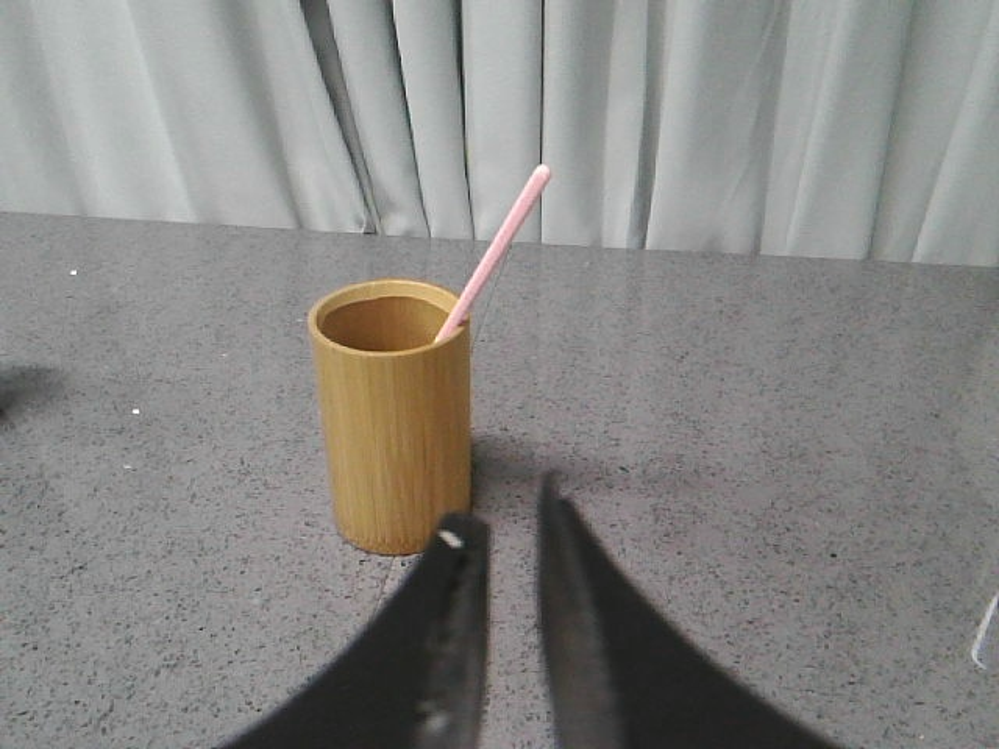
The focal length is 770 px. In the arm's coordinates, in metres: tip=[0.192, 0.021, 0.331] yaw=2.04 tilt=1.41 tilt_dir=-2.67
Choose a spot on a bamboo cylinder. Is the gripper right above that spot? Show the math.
Bamboo cylinder: pixel (394, 389)
Spot straight below the gripper: below the image
Offset right in the image ~ -0.057 m
Offset up in the image ~ 0.224 m
Image right, in the arm's axes = (cos(yaw), sin(yaw)) = (cos(2.04), sin(2.04)) = (-0.452, 0.892)
Image up, in the arm's axes = (-sin(yaw), cos(yaw)) = (-0.892, -0.452)
Move = offset right * image right + offset up * image up = -0.057 * (-0.452, 0.892) + 0.224 * (-0.892, -0.452) = (-0.174, -0.152) m
New position = tip + move = (0.192, 0.021) + (-0.174, -0.152) = (0.018, -0.131) m
Length of the move = sqrt((-0.174)**2 + (-0.152)**2) = 0.231 m
Lined up (within 0.02 m)? 0.231 >= 0.02, so no
